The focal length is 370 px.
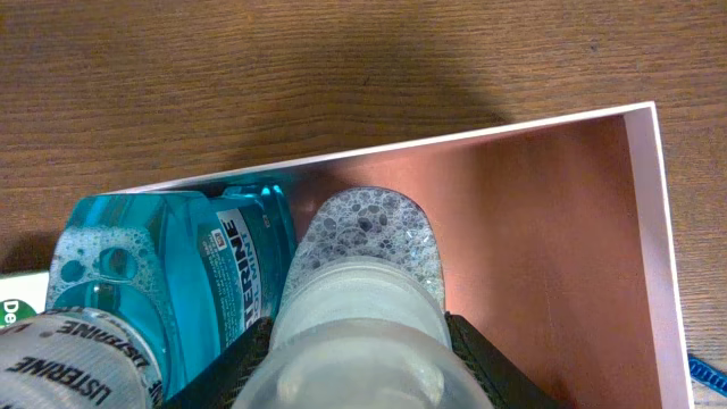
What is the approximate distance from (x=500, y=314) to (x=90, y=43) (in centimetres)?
29.0

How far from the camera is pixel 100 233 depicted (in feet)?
0.27

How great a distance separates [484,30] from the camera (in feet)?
0.70

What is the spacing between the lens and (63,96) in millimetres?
214

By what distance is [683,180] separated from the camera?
21.8 centimetres

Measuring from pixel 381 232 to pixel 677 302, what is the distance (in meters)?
0.11

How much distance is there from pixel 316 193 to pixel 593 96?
174 mm

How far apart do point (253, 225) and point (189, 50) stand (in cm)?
12.8

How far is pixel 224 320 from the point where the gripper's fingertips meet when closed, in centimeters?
3.6

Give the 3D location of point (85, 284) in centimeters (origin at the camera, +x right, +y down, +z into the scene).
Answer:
(-5.9, 1.7, 7.8)

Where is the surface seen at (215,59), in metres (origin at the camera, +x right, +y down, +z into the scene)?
(-0.087, -0.085, 0.213)

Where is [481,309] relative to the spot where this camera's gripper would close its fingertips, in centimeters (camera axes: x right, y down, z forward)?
(7.1, 2.9, 12.6)

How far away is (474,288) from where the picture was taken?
0.22 m

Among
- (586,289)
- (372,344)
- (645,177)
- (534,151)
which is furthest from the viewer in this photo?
(534,151)

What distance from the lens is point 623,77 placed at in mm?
216

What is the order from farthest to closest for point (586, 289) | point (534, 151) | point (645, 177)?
point (534, 151) > point (586, 289) > point (645, 177)

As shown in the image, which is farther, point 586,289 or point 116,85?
point 116,85

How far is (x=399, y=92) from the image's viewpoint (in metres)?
0.21

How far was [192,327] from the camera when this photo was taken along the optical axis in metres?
0.09

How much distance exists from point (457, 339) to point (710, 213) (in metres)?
0.23

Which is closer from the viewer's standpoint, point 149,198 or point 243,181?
point 149,198

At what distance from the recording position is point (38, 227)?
0.715ft

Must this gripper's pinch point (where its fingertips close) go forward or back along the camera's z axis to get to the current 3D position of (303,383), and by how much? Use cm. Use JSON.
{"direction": "back", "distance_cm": 3.6}

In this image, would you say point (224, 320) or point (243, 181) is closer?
point (224, 320)

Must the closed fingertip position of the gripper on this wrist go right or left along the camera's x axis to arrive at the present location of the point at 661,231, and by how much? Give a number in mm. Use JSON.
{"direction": "right", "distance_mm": 105}

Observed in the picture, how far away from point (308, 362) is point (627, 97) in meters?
0.24

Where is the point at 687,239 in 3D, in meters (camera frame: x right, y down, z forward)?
(0.195, 0.020, 0.220)
